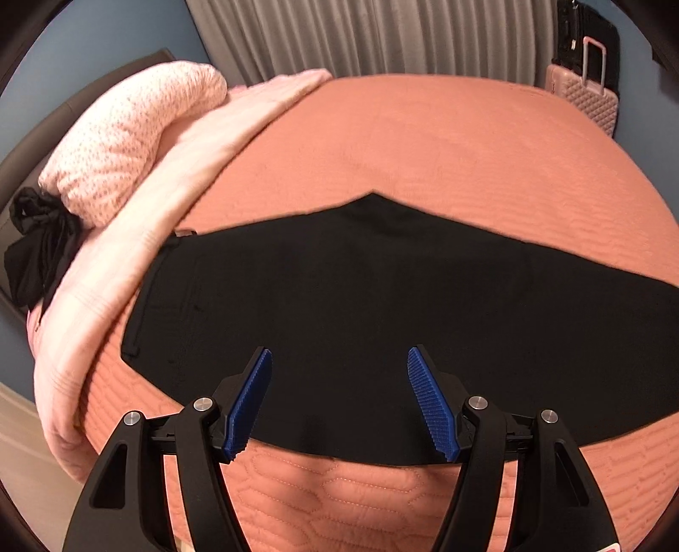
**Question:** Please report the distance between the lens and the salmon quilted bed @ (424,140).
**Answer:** 39.2 cm

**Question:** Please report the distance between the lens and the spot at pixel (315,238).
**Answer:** 27.9 cm

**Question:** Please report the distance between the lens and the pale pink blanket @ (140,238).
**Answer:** 33.7 cm

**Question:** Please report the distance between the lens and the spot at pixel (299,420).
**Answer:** 18.0 cm

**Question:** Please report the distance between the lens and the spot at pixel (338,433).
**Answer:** 17.0 cm

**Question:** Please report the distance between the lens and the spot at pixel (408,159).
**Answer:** 36.0 cm

